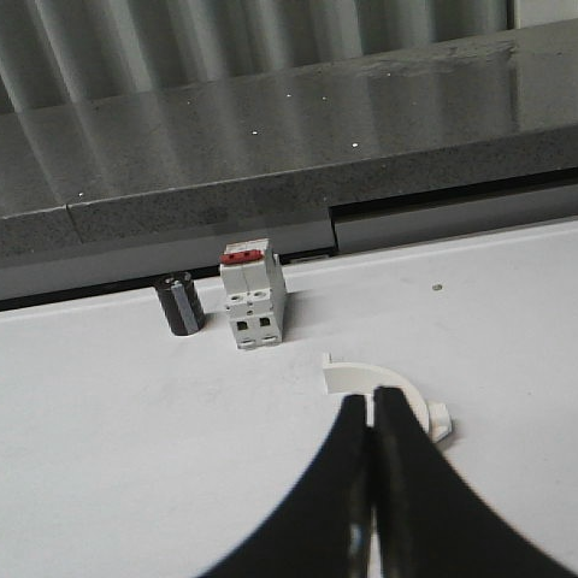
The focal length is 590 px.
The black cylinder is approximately 2.9 cm in width.
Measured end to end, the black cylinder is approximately 5.4 cm.
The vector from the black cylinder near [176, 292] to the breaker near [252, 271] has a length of 7.3 cm.
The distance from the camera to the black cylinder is 47.6 cm.
